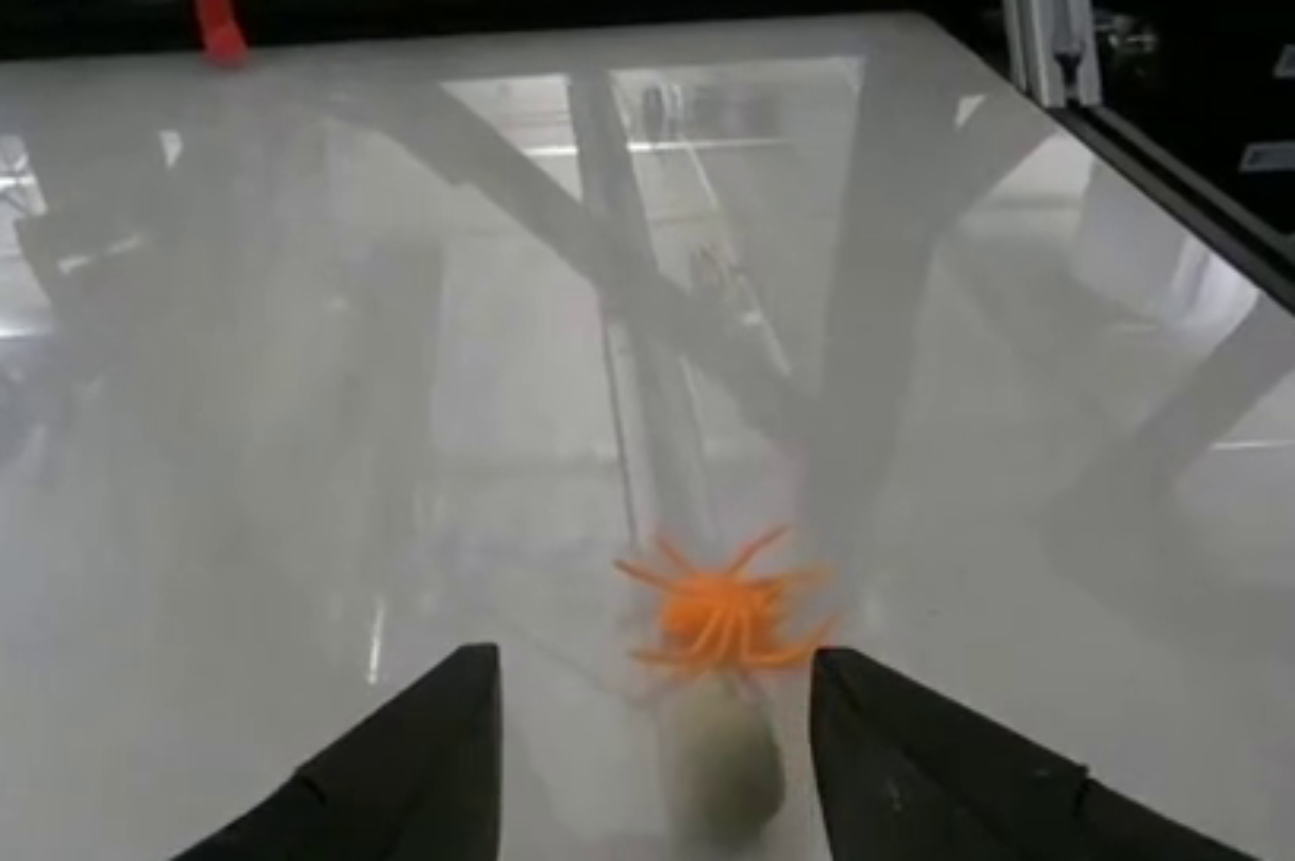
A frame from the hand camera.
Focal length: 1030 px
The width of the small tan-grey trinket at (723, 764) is 1.6 cm.
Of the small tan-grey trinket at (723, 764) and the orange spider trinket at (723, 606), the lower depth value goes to the small tan-grey trinket.
